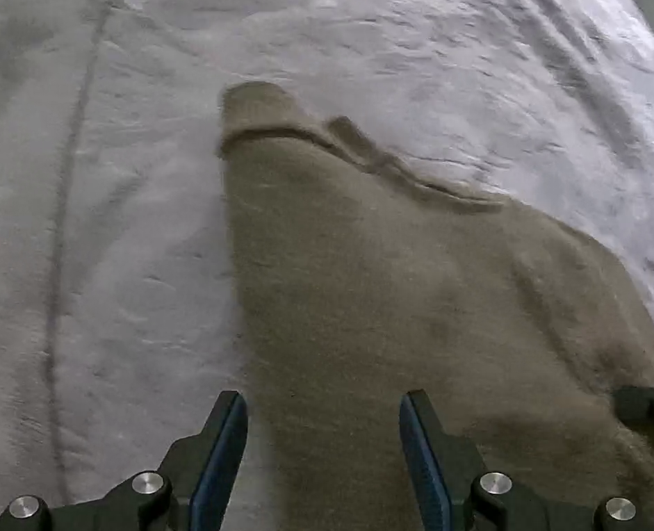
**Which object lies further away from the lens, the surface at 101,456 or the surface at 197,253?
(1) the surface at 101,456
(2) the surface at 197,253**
2

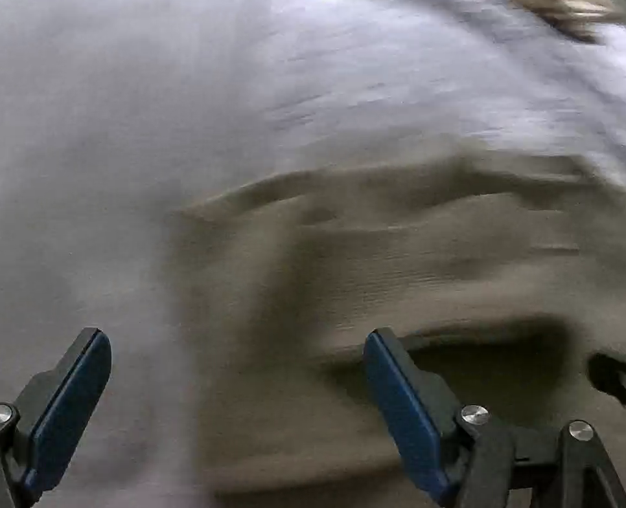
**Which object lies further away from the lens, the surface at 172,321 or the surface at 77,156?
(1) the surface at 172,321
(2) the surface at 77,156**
2

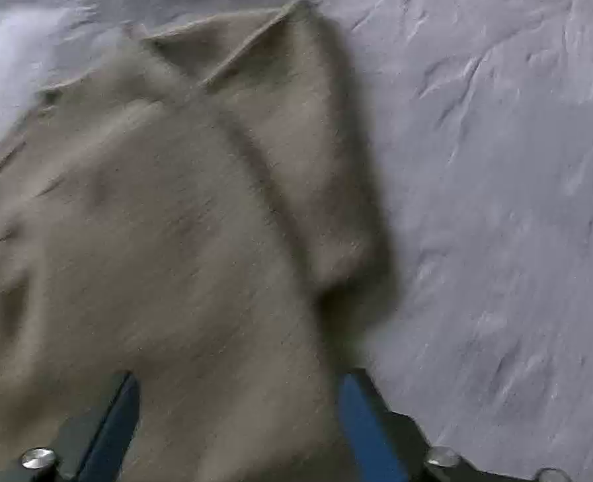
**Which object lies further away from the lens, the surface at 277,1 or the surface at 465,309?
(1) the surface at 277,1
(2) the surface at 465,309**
1

